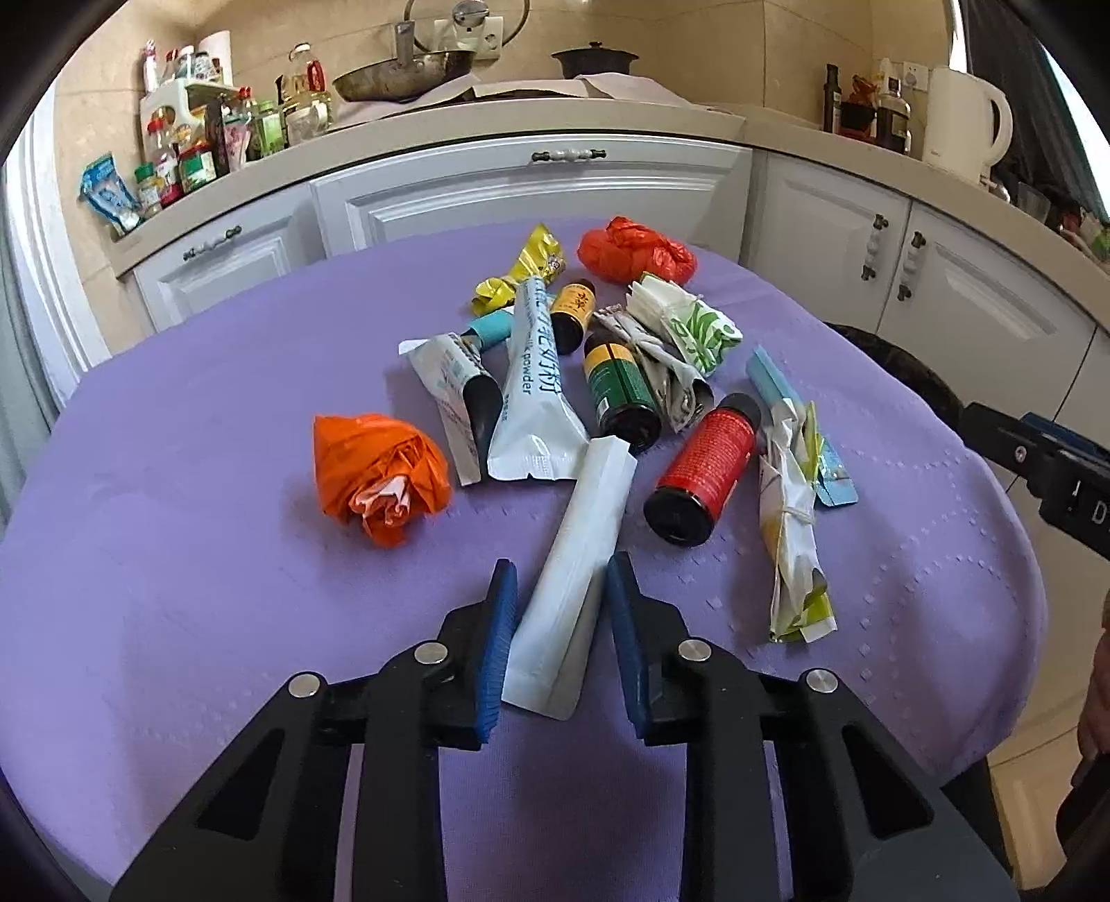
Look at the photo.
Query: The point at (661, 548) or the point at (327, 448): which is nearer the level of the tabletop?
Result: The point at (661, 548)
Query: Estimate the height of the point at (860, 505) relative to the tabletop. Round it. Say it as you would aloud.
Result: Zero centimetres
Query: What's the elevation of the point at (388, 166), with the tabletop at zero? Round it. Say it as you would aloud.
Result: Eight centimetres
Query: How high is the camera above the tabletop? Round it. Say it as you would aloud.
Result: Eleven centimetres
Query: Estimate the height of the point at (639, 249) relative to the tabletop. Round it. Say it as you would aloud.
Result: Three centimetres
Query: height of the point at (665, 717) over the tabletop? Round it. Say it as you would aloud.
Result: Four centimetres
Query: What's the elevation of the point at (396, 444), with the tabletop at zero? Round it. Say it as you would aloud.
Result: Four centimetres
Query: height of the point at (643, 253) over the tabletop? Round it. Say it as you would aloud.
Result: Three centimetres
